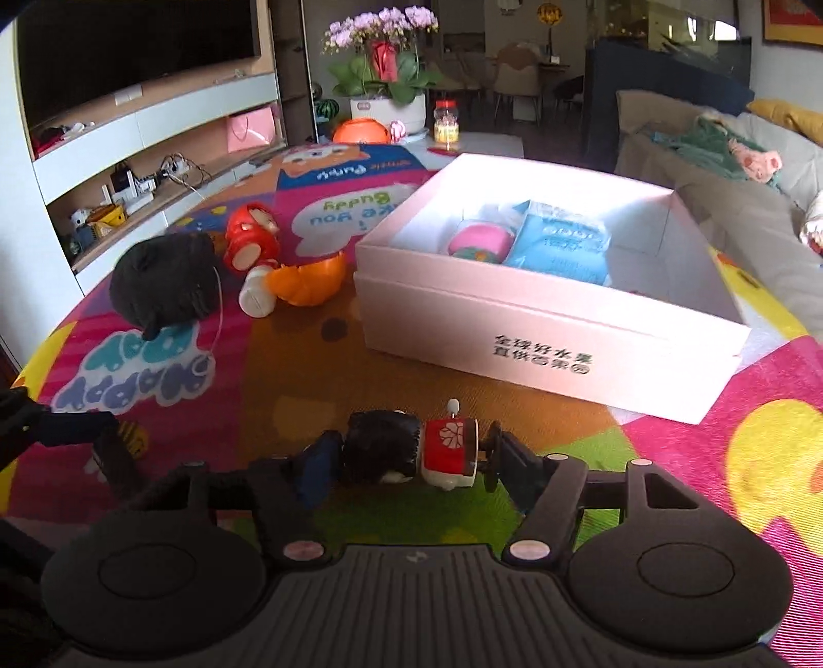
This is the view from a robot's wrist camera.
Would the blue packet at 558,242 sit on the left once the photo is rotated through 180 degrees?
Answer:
Yes
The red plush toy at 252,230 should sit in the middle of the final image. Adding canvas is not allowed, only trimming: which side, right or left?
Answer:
Right
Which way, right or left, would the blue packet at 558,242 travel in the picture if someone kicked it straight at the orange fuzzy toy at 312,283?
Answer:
Left
